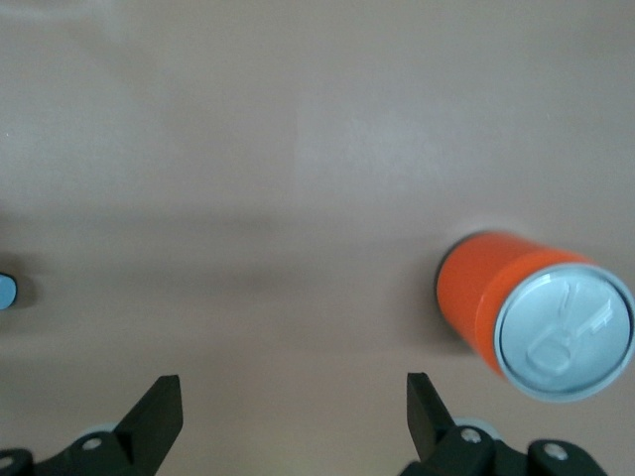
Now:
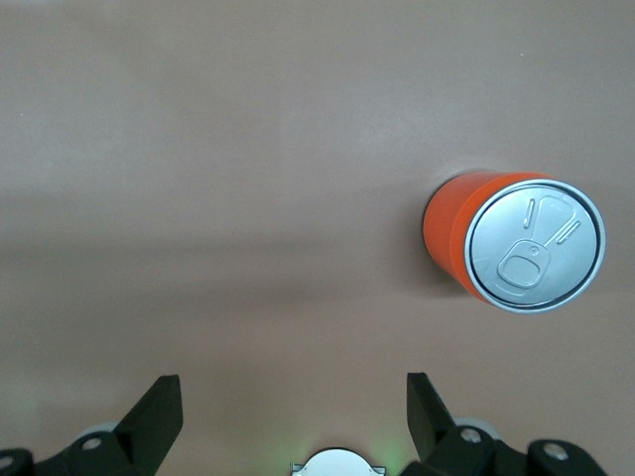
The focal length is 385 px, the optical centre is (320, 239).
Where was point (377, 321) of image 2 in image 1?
[380, 376]
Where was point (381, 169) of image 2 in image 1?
[397, 220]
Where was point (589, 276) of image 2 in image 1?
[618, 367]
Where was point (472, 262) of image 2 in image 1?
[502, 343]
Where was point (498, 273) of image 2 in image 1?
[527, 357]
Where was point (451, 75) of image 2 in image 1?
[477, 131]
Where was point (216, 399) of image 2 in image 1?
[202, 448]
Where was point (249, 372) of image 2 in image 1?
[240, 422]
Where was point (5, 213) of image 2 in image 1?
out of view
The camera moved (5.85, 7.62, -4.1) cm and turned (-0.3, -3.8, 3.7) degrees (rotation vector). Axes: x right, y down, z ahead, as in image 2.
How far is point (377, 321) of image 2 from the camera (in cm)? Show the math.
In image 1: (380, 376)
Lens distortion: small
Without the rotation = (380, 376) rotated by (0.3, 3.8, -3.7) degrees = (415, 371)
Shift in y = 371 - 321 = 50 px
Pixels from centre = 371 - 239 = 132 px
Depth = (focal length × move down - pixels from centre × move ahead) / shift = (385 × 7.62 - 132 × (-4.1)) / 50 = (2933.7 - (-541.2)) / 50 = 3474.9 / 50 = 69.5 cm
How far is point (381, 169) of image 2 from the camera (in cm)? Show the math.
In image 1: (397, 220)
Lens distortion: small
Without the rotation = (397, 220) rotated by (0.3, 3.8, -3.7) degrees = (422, 212)
Shift in y = 212 - 169 = 43 px
Pixels from centre = 212 - 239 = -27 px
Depth = (focal length × move down - pixels from centre × move ahead) / shift = (385 × 7.62 - (-27) × (-4.1)) / 43 = (2933.7 - 110.7) / 43 = 2823 / 43 = 65.7 cm
